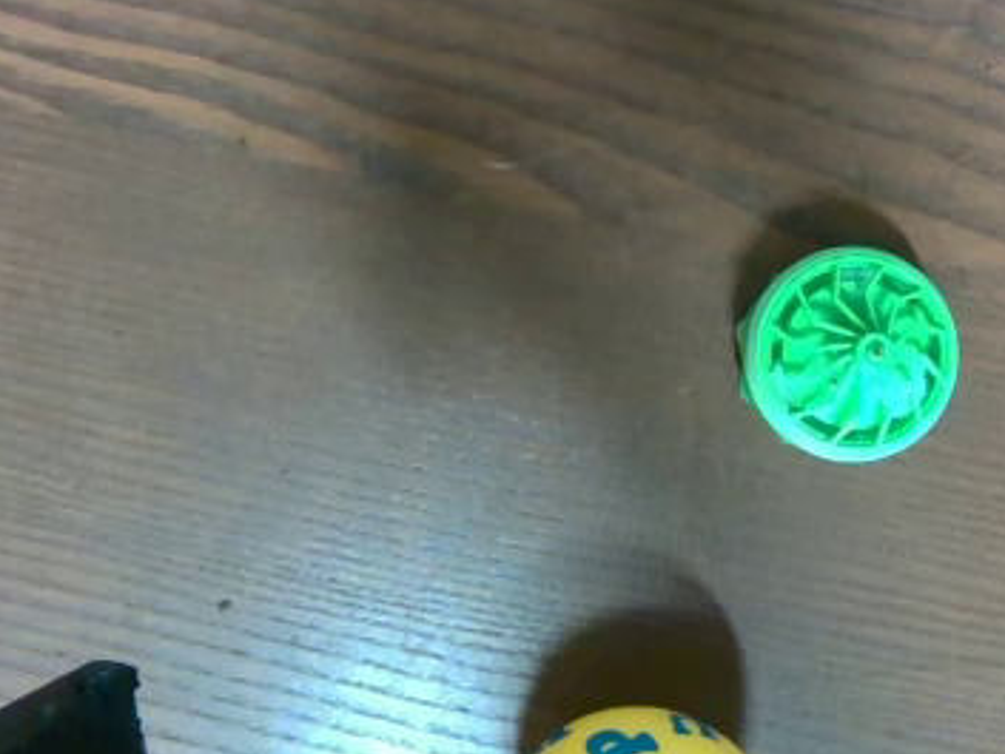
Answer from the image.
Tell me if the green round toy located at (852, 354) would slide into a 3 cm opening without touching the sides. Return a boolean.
False

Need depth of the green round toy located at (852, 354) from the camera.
Around 22.1 cm.

